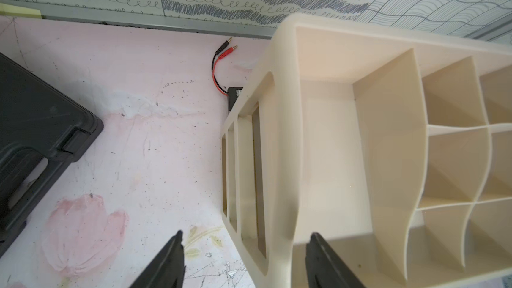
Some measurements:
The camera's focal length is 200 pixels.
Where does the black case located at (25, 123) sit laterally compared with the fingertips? 280mm to the left or so.
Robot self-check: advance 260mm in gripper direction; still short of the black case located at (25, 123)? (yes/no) no
